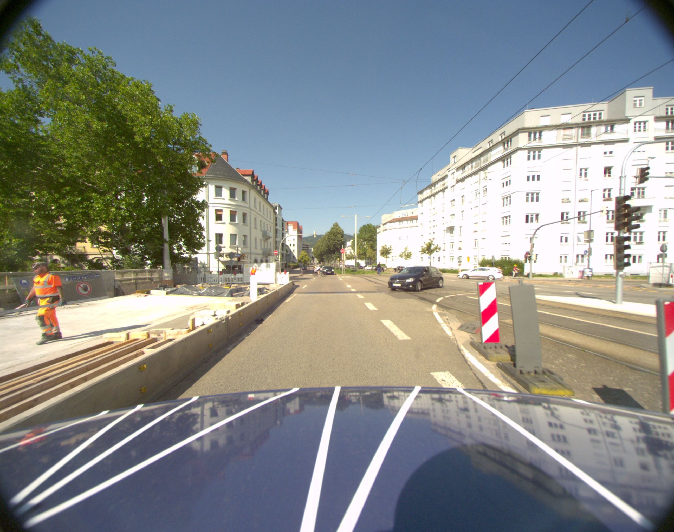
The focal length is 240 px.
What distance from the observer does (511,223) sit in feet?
110

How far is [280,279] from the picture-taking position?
1973 cm

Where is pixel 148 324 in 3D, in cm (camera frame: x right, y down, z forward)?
(-606, 180, 755)

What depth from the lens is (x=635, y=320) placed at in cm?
638

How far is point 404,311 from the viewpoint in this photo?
27.7ft

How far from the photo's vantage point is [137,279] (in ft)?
49.4

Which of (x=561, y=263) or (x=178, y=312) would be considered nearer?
(x=178, y=312)

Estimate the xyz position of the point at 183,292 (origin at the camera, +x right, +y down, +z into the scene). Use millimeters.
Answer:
(-9415, 1479, 14413)

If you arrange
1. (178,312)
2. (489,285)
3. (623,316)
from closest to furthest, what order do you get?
(623,316) → (178,312) → (489,285)

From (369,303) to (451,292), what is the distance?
19.2 feet

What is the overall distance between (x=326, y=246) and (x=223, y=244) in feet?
81.8

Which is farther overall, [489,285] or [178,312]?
[489,285]

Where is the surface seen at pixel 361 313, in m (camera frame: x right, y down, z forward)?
(0.80, 1.54, 8.07)

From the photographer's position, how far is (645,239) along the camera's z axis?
98.7ft

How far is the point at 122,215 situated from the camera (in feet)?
50.0

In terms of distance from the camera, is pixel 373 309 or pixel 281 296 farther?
pixel 281 296

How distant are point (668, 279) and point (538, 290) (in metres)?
14.0

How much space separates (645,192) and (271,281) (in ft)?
154

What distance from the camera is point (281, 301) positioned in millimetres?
11241

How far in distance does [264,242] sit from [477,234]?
38.1m

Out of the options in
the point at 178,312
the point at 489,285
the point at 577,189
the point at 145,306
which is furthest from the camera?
the point at 577,189

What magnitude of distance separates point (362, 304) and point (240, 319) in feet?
17.6

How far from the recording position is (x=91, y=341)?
19.5ft
